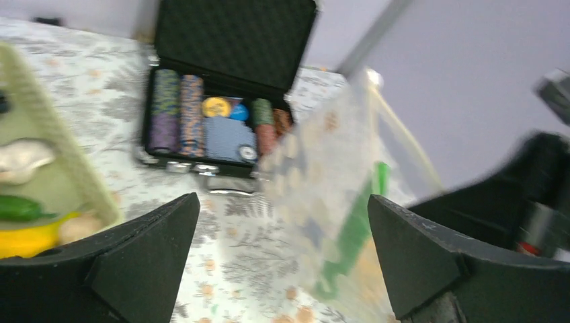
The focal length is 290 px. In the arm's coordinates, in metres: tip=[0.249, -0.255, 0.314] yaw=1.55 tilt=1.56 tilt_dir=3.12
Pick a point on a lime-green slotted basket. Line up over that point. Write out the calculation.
Lime-green slotted basket: pixel (66, 186)
Where the gripper would land: (167, 315)
Offset right in the image ≈ -0.166 m
Offset up in the image ≈ 0.135 m
Image right, in the arm's axes = (cos(yaw), sin(yaw)) = (cos(1.55), sin(1.55)) = (0.021, 1.000)
Image up, in the arm's axes = (-sin(yaw), cos(yaw)) = (-1.000, 0.021)
Move = offset right × image right + offset up × image up = -0.166 × (0.021, 1.000) + 0.135 × (-1.000, 0.021) = (-0.138, -0.163) m
Goal = tip + move = (0.249, -0.255) + (-0.138, -0.163) = (0.111, -0.418) m
Distance to move = √((-0.138)² + (-0.163)²) = 0.214 m
Lined up to begin with (within 0.02 m)? 0.214 ≥ 0.02, so no
